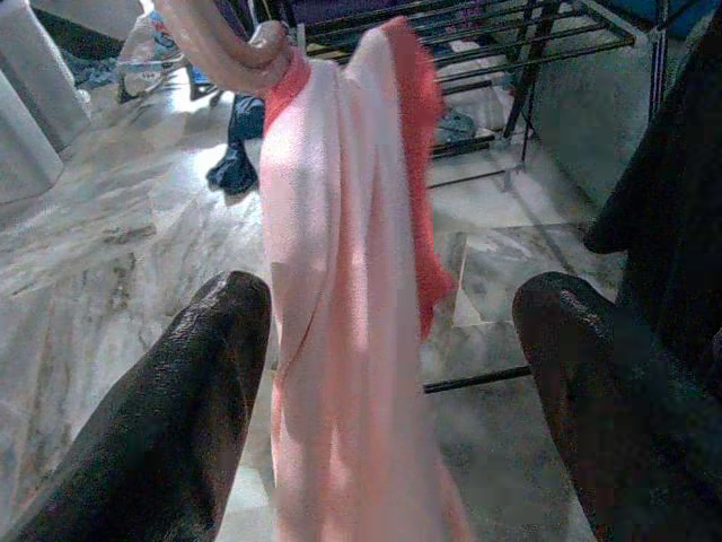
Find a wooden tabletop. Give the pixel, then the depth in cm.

Not in this picture.

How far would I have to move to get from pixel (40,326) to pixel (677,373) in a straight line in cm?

128.5 cm.

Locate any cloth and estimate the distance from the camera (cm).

(337,282), 12.5 cm

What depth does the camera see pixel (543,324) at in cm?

8.9 cm.

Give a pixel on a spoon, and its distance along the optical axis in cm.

No spoon visible.

